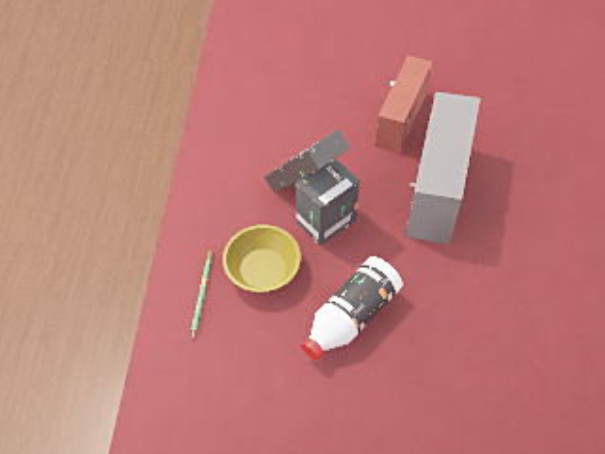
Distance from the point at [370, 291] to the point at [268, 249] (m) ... 0.180
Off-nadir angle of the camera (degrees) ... 33
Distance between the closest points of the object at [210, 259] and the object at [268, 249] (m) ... 0.032
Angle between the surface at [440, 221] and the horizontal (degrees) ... 90
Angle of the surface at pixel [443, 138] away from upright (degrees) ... 90
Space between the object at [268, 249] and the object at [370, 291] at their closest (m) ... 0.060
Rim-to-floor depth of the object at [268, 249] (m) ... 0.031
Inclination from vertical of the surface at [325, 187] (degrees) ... 89
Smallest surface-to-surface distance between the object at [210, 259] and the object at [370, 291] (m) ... 0.152
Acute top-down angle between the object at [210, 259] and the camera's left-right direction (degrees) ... 83
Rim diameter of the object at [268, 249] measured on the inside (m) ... 0.102
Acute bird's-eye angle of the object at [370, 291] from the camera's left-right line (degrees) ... 49
